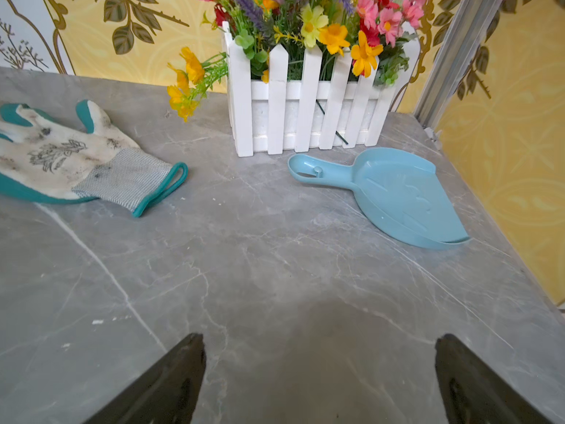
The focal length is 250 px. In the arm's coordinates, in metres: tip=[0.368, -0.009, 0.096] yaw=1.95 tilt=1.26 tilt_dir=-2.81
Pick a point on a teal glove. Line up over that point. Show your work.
Teal glove: at (26, 157)
Where the gripper would land: (293, 396)
Gap right in the image: about -0.262 m
Gap up in the image: about 0.156 m
Image right, in the arm's axes = (cos(yaw), sin(yaw)) = (cos(1.95), sin(1.95)) = (-0.370, 0.929)
Image up, in the arm's axes = (-sin(yaw), cos(yaw)) = (-0.929, -0.370)
Move = gap right * image right + gap up * image up = -0.262 * (-0.370, 0.929) + 0.156 * (-0.929, -0.370) = (-0.048, -0.301) m
Target = tip + move = (0.368, -0.009) + (-0.048, -0.301) = (0.320, -0.310) m
Distance to move = sqrt((-0.048)^2 + (-0.301)^2) = 0.305 m
Lined up to begin with (within 0.02 m)? 0.305 >= 0.02, so no
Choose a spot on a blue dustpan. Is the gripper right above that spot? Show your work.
Blue dustpan: at (390, 178)
Where the gripper would land: (293, 396)
Gap right in the image: about 0.108 m
Gap up in the image: about 0.215 m
Image right, in the arm's axes = (cos(yaw), sin(yaw)) = (cos(1.95), sin(1.95)) = (-0.370, 0.929)
Image up, in the arm's axes = (-sin(yaw), cos(yaw)) = (-0.929, -0.370)
Move = gap right * image right + gap up * image up = 0.108 * (-0.370, 0.929) + 0.215 * (-0.929, -0.370) = (-0.240, 0.021) m
Target = tip + move = (0.368, -0.009) + (-0.240, 0.021) = (0.128, 0.012) m
Distance to move = sqrt((-0.240)^2 + 0.021^2) = 0.241 m
Lined up (within 0.02 m)? 0.241 >= 0.02, so no
